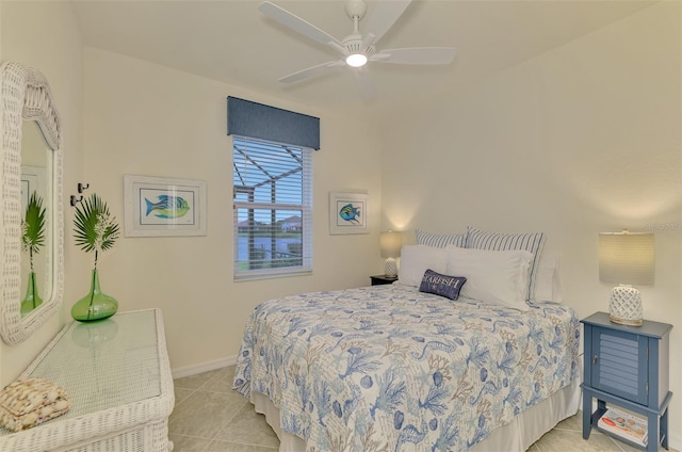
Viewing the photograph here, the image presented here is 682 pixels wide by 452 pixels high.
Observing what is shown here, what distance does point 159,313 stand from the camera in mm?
2045

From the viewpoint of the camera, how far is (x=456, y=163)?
3287 mm

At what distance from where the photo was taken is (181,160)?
288 cm

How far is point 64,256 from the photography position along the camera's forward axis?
177 cm

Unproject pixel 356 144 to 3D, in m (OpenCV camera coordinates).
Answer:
(0.19, -1.02, 4.04)

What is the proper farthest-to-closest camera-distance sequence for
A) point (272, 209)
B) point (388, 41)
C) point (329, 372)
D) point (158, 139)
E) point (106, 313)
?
point (272, 209) → point (158, 139) → point (388, 41) → point (106, 313) → point (329, 372)

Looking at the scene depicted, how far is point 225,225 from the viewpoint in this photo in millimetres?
3105

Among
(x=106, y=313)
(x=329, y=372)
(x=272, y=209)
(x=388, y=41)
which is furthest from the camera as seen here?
(x=272, y=209)

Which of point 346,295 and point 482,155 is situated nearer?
point 346,295

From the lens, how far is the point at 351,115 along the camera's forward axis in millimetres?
3943

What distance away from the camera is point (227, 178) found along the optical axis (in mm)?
3117

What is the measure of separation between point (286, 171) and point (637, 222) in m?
2.98

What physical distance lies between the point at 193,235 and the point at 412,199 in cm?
238

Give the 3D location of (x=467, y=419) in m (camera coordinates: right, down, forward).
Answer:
(0.59, 0.91, 1.51)

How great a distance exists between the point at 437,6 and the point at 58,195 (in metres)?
2.36

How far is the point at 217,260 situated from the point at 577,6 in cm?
333

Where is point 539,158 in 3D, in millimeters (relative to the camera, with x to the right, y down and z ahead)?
(1623, -553, 2631)

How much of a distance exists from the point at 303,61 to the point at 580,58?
2098 millimetres

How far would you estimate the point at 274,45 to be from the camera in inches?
95.7

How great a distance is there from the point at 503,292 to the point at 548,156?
1201 millimetres

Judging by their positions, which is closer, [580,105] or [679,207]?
[679,207]

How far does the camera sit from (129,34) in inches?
91.8

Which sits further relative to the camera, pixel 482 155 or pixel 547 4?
pixel 482 155
